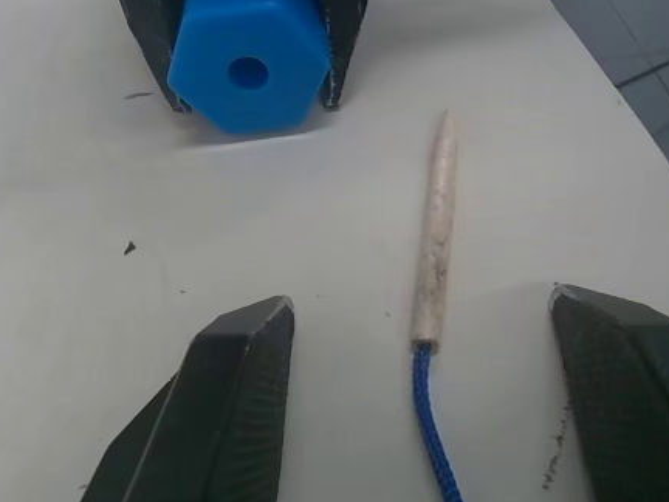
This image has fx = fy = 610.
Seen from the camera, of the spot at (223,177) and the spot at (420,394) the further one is the spot at (223,177).
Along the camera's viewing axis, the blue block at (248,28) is 11.1 cm out.
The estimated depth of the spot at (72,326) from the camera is 10.8 cm.
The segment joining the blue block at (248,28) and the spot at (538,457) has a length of 8.7 cm.
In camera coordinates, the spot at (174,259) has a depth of 11.4 cm.
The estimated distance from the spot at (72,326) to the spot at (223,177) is 4.0 cm.
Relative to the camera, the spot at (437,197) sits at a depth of 11.4 cm.
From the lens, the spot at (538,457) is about 8.8 cm away.
